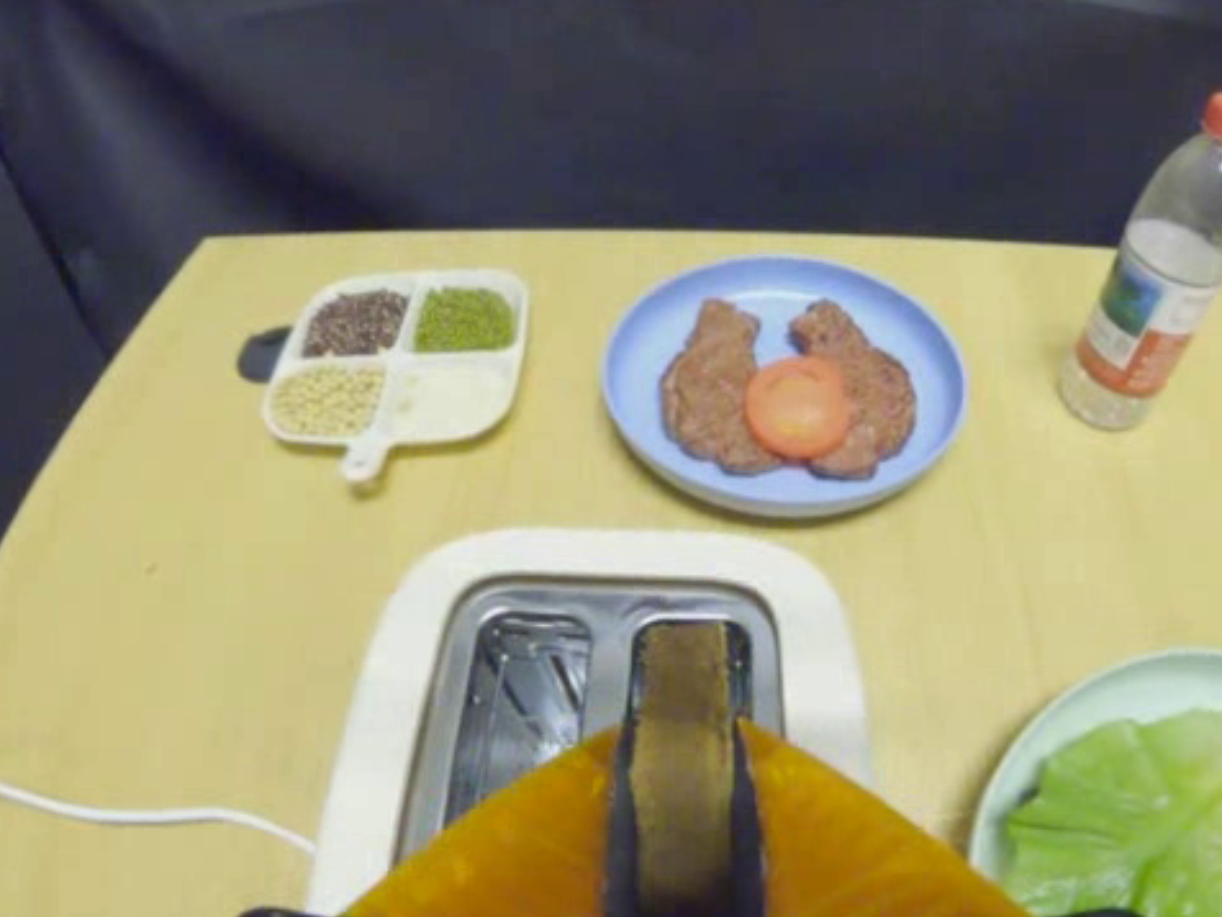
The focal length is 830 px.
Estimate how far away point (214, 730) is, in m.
0.298
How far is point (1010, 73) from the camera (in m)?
0.628
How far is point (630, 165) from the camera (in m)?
0.687
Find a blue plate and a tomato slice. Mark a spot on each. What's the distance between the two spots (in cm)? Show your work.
Blue plate: at (771, 283), depth ≈ 53.1 cm
Tomato slice: at (794, 399), depth ≈ 44.1 cm
Difference in the image plane ≈ 8.2 cm
Depth difference = 53.1 − 44.1 = 9.0 cm
Total distance = √(difference in the image plane² + depth difference²) = √(8.2² + 9.0²) = 12.2 cm
